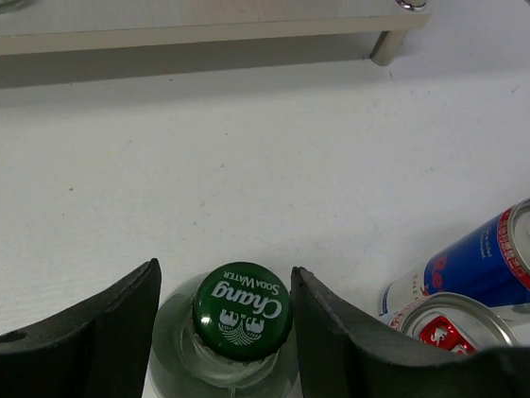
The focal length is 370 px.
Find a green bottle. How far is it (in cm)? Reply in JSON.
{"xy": [222, 364], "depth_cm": 11.4}
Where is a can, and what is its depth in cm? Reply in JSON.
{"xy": [452, 321], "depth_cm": 14.0}
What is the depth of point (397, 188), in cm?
33.2
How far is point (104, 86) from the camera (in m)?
0.342
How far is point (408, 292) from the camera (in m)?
0.237
